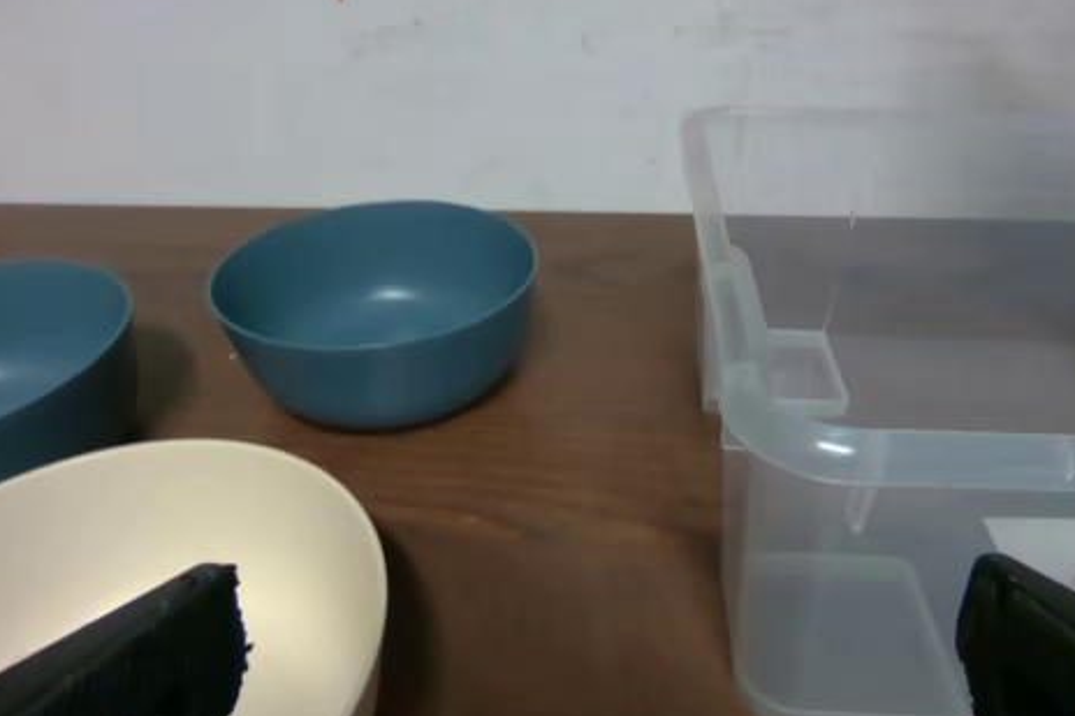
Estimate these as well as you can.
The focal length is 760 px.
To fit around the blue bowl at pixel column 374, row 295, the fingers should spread 14.9 cm.
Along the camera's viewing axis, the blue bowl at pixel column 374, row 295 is 46.9 cm out.
